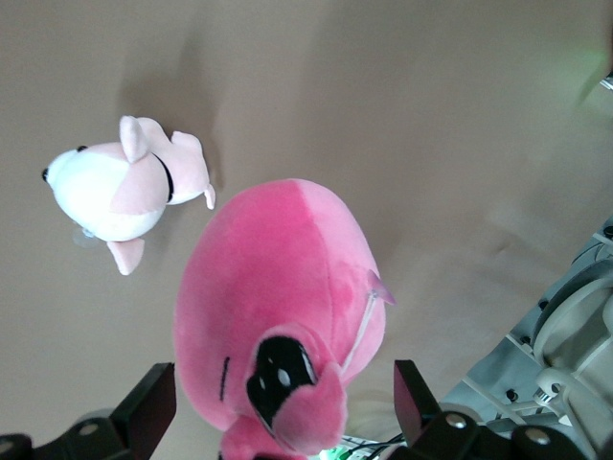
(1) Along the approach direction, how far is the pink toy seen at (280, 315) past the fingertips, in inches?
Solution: 1.2
